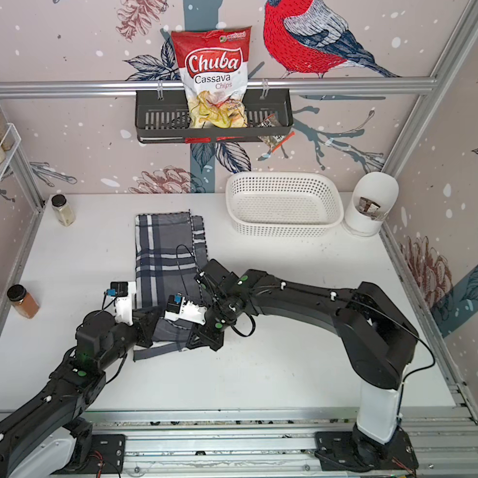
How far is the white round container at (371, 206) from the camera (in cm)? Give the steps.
Endpoints: (363, 238), (379, 173)
Real size ≈ 20.4 cm
Size in the image = sqrt((379 - 363)^2 + (238 - 173)^2) = 67 px
Focal length ≈ 350 px
Distance from the camera = focal length * real size / size in the image = 350 * 20.4 / 67 = 106.6 cm
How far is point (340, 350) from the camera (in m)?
0.52
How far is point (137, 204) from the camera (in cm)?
124.0
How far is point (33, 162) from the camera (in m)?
1.17
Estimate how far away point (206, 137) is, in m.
0.92
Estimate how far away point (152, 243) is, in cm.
109.8
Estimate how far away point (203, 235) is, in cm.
113.3
